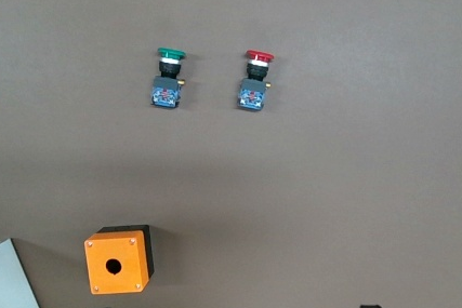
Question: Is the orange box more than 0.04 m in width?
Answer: yes

